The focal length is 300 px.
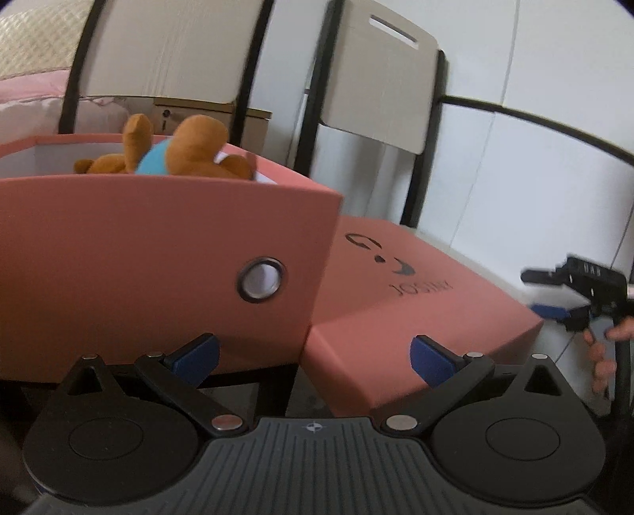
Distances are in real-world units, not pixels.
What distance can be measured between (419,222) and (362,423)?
0.722 metres

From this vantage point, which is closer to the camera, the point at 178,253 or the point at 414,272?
the point at 178,253

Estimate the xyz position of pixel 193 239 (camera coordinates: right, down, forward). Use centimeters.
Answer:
(-5.3, -1.2, 12.2)

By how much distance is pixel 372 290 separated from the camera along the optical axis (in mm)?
243

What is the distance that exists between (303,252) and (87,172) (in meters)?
0.256

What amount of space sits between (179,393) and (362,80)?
24.28 inches

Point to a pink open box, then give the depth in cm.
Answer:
[159, 254], 11.7 cm

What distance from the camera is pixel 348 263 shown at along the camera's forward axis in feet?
0.933

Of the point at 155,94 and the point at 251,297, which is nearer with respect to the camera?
the point at 251,297

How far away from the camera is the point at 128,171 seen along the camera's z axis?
225 millimetres

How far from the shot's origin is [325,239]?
0.520ft

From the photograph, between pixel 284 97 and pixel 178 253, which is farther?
pixel 284 97

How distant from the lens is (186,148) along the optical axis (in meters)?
0.198

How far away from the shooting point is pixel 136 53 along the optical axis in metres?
0.324

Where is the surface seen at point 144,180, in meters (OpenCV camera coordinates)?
(-0.067, -0.034, 0.100)

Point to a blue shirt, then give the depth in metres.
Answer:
(154,161), 0.207 metres

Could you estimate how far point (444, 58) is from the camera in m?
0.568

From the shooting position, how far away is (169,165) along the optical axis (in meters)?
0.201
